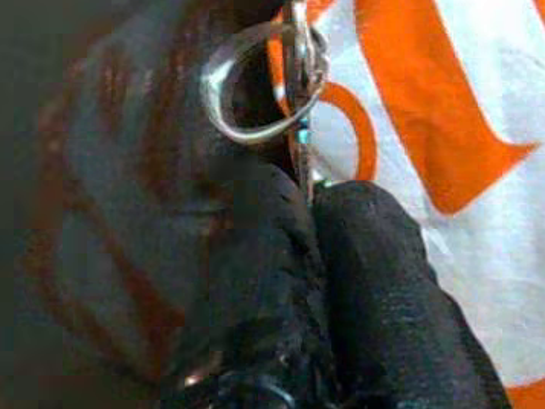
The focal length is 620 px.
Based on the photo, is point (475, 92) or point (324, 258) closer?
point (324, 258)

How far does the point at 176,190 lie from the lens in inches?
9.35

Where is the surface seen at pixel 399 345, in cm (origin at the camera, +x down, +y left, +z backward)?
(1.4, -1.3, -6.3)

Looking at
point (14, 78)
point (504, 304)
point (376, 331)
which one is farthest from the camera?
point (504, 304)

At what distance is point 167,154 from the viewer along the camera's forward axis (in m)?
0.23

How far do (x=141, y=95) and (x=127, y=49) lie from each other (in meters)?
0.02

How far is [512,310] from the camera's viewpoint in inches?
8.93

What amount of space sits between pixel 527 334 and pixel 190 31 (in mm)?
170

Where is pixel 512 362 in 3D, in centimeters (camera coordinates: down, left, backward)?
(5.8, -8.8, -23.4)

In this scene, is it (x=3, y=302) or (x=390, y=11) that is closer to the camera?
(x=3, y=302)

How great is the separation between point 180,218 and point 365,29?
0.10 m

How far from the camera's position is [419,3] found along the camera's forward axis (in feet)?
0.74

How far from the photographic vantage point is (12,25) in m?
0.19

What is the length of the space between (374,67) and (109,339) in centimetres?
14.3

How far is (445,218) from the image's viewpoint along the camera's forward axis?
0.23 meters

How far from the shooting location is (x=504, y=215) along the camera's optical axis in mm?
218

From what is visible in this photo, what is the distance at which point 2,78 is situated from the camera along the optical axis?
0.18 metres

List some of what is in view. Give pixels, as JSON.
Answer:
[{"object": "ring", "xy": [266, 81]}]
